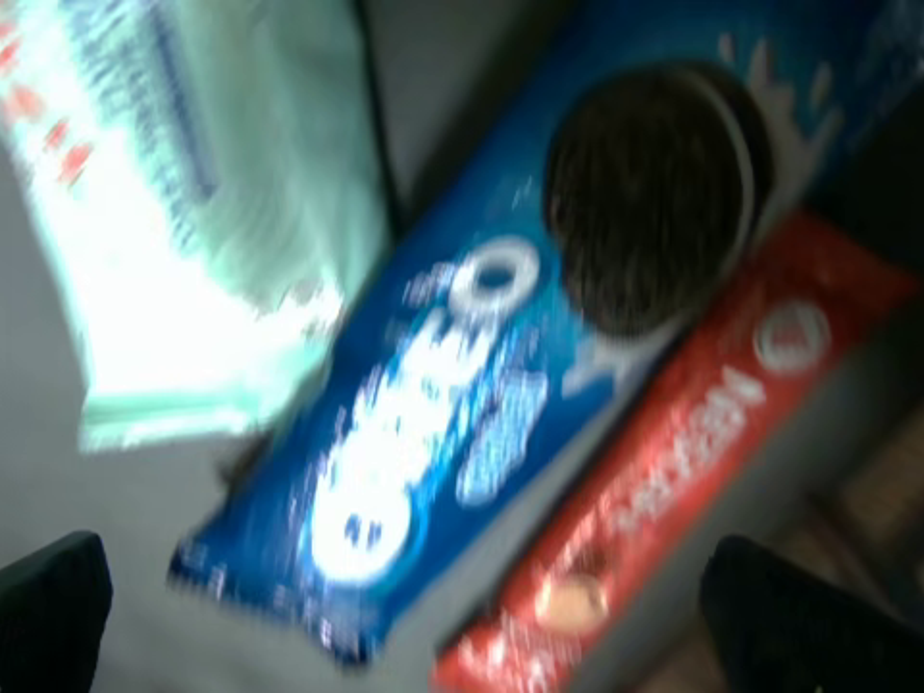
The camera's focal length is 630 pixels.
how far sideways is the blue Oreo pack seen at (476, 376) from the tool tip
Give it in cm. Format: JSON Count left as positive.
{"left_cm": -1.5}

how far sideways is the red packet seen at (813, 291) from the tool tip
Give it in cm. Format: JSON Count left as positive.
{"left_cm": -8.0}

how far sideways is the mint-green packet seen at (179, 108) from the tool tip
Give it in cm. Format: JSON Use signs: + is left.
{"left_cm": 3.9}

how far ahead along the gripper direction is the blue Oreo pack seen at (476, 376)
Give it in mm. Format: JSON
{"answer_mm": 35}

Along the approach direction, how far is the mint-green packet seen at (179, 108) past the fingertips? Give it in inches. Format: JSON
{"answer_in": 2.0}

